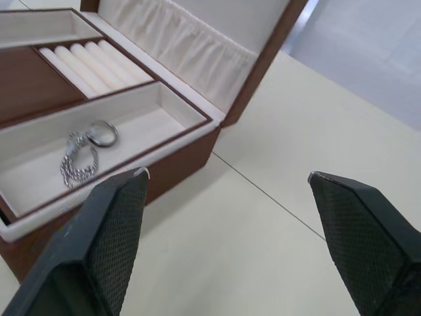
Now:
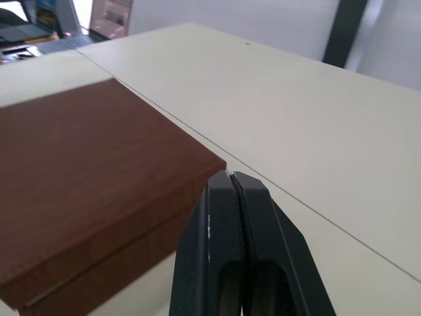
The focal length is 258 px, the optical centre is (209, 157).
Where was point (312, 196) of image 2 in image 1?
[262, 184]
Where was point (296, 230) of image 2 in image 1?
on the gripper
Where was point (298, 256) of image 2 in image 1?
on the gripper
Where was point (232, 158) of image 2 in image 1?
hidden
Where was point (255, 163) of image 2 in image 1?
hidden
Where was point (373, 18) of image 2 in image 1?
[309, 14]
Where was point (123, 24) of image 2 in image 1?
out of view
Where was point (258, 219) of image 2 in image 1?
on the gripper
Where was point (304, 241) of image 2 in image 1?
on the gripper
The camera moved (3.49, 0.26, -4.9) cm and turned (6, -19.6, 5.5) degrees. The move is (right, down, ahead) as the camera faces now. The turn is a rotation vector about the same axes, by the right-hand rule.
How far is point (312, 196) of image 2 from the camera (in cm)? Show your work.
Same point in image 1: (262, 184)
Lens distortion: small
With the camera's turn undone = (262, 184) rotated by (-6, 19.6, -5.5) degrees = (372, 207)
Disparity in x = 372 - 312 = 60 px
Pixels from centre = 372 - 209 = 163 px
Depth = (focal length * move right - pixels from centre * move ahead) / disparity = (258 * 3.49 - 163 * (-4.9)) / 60 = (900.42 - (-798.7)) / 60 = 1699.12 / 60 = 28.3 cm
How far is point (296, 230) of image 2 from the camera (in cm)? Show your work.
Same point in image 1: it moves with the camera, so can't triangulate
Depth ~ 6.8 cm
